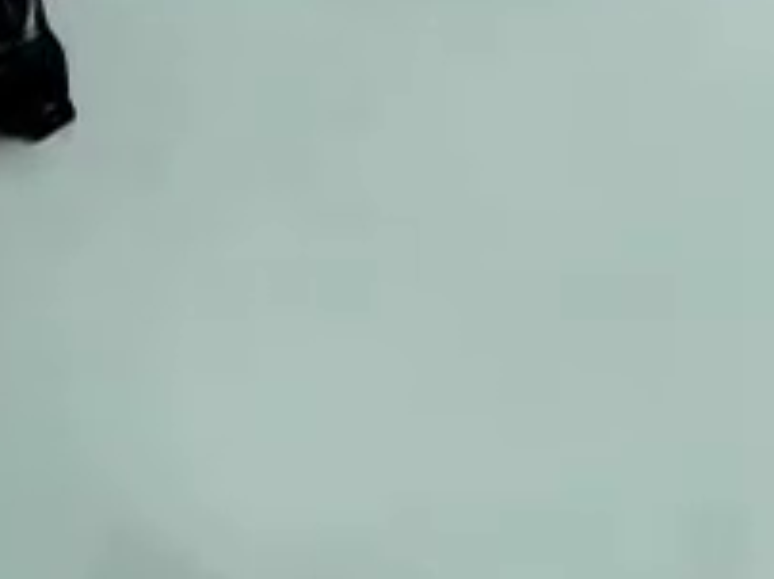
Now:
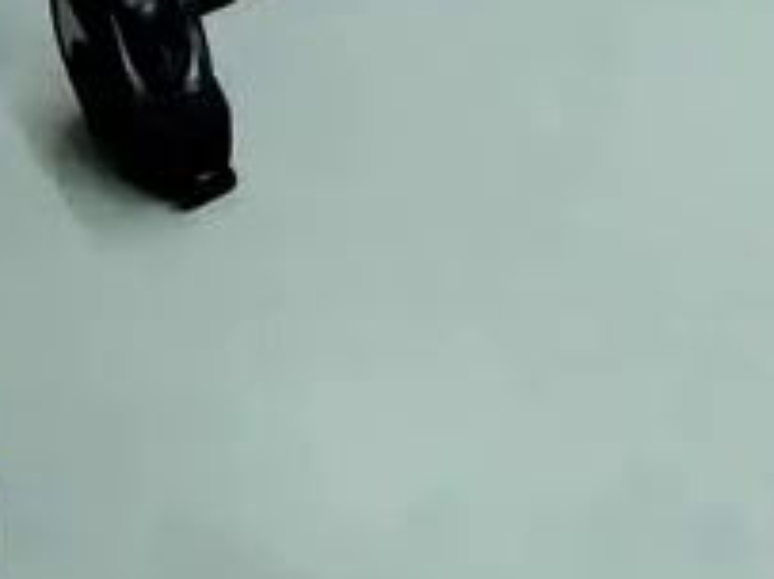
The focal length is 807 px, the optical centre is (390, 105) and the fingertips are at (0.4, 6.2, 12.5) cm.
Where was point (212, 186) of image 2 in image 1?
[56, 116]
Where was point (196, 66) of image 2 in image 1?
[33, 17]
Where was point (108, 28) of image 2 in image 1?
out of view
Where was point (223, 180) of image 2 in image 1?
[64, 111]
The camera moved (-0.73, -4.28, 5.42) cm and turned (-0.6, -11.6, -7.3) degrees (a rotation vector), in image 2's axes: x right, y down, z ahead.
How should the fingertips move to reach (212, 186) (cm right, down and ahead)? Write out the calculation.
Same point in image 1: (56, 116)
Lens distortion: large, but it has little effect on this depth
With the camera's turn undone = (56, 116) rotated by (0.6, 11.6, 7.3) degrees = (236, 77)
Parallax in y = 77 - 186 = -109 px
Pixels from centre = 77 - 105 = -28 px
Depth = (focal length * move down - pixels from centre * move ahead) / parallax = (807 * (-4.28) - (-28) * 5.42) / (-109) = (-3453.96 - (-151.76)) / (-109) = -3302.2 / (-109) = 30.3 cm
Right of the camera = (x - centre x) * depth / focal length = (212 - 390) * 30.3 / 807 = -6.7 cm
Down from the camera = (y - centre y) * depth / focal length = (186 - 105) * 30.3 / 807 = 3.0 cm
From the fingertips = (right, down, depth) - fingertips = (-6.7, 3.0, 30.3) - (0.4, 6.2, 12.5) = (-7.1, -3.2, 17.8) cm
Is that point where the fingertips would close? no
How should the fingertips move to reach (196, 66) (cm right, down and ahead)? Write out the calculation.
Same point in image 1: (33, 17)
Lens distortion: too large to triangulate
Depth by eye ~ 29.4 cm
Right of the camera = (x - centre x) * depth / focal length = (196 - 390) * 29.4 / 807 = -7.1 cm
Down from the camera = (y - centre y) * depth / focal length = (66 - 105) * 29.4 / 807 = -1.4 cm
From the fingertips = (right, down, depth) - fingertips = (-7.1, -1.4, 29.4) - (0.4, 6.2, 12.5) = (-7.5, -7.6, 16.9) cm
Is that point where the fingertips would close? no
